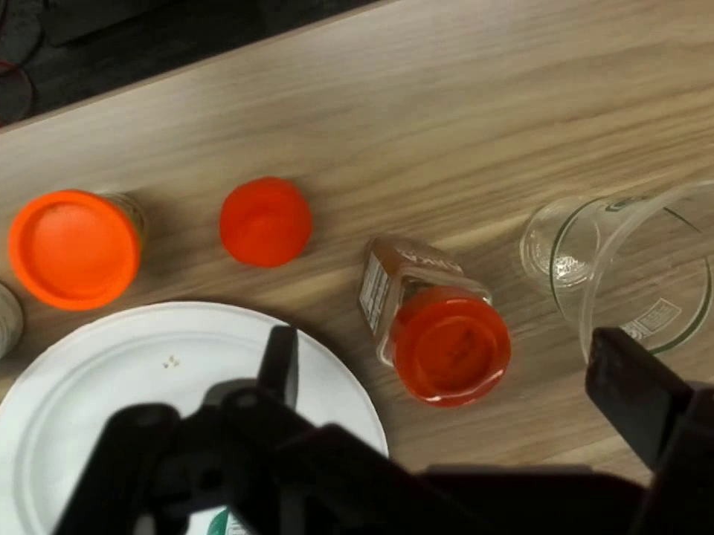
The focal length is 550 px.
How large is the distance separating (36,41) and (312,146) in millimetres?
1216

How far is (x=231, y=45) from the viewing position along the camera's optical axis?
4.041 ft

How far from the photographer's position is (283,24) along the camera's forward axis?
4.044 feet

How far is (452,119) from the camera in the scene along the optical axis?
0.932ft

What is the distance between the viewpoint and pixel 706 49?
29.1cm

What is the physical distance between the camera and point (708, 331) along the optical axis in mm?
249

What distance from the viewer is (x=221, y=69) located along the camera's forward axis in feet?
0.87

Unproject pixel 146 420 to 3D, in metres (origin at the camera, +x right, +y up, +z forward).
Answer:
(-0.040, -0.029, 0.103)

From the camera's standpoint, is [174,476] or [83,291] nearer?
[174,476]

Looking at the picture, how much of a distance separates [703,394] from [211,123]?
0.764 feet

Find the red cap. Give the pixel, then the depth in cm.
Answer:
(451, 346), 19.9 cm

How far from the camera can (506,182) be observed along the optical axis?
296 millimetres

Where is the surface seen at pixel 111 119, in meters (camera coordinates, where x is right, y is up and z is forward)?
(-0.120, 0.073, 0.264)

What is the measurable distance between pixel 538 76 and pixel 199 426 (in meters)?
0.25

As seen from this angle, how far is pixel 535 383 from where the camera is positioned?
0.33m

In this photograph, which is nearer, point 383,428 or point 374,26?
point 374,26

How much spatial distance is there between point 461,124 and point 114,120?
6.86 inches

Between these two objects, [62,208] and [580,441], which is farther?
[580,441]
